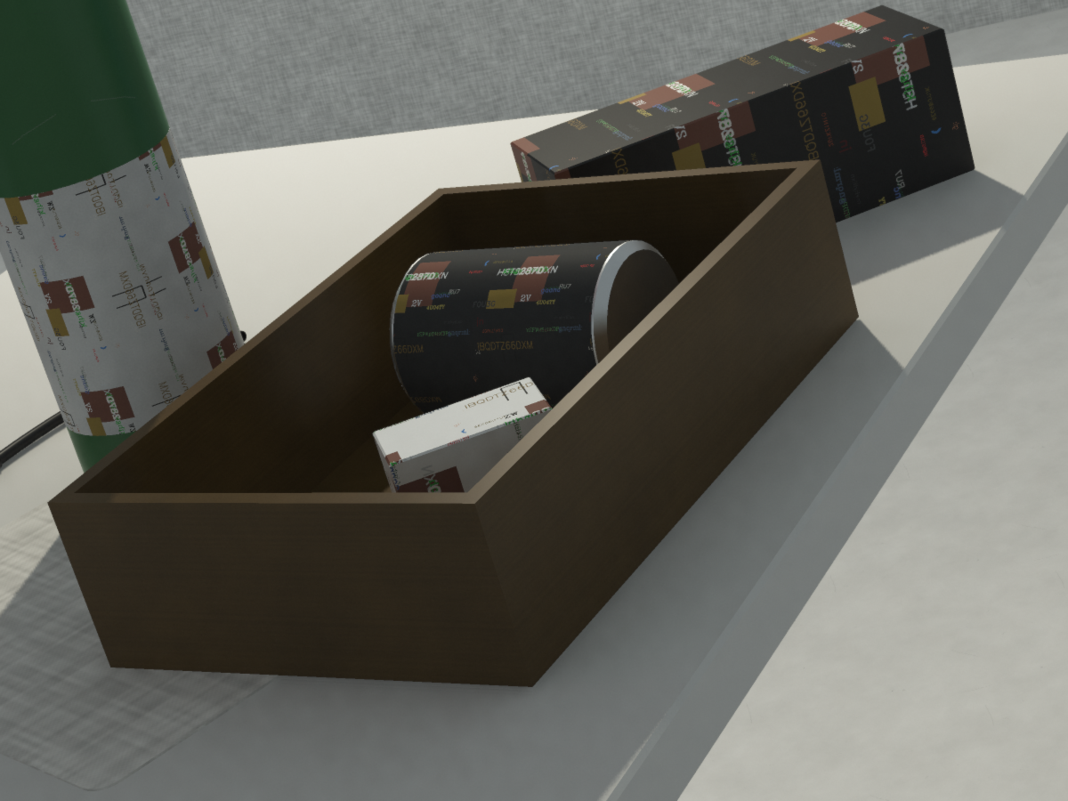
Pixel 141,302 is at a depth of 117 cm.
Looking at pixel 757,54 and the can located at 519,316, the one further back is pixel 757,54.
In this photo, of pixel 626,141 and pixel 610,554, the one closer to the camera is pixel 610,554.
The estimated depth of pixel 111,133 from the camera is 115 cm.
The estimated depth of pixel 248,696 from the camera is 102 cm.
